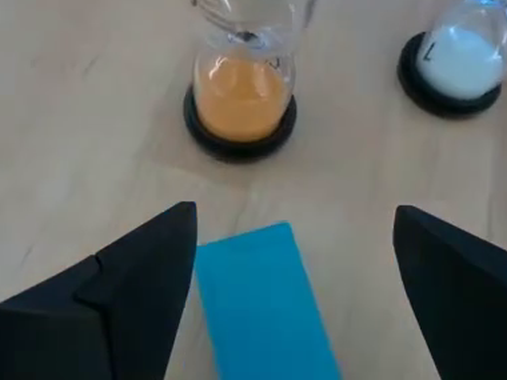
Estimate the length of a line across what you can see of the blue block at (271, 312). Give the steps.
Real size ~ 3.4 cm
Edge pixels: (210, 330), (314, 300)
Size in pixels = sqrt((314 - 210)**2 + (330 - 300)**2) = 108 px
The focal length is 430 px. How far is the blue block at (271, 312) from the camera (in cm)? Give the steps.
Depth = focal length * real size / size in pixels = 430 * 3.4 / 108 = 13.5 cm
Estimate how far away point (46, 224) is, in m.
0.158
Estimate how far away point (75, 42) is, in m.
0.195
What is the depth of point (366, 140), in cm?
18.3
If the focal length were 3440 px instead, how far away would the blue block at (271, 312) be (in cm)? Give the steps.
Depth = focal length * real size / size in pixels = 3440 * 3.4 / 108 = 108.3 cm
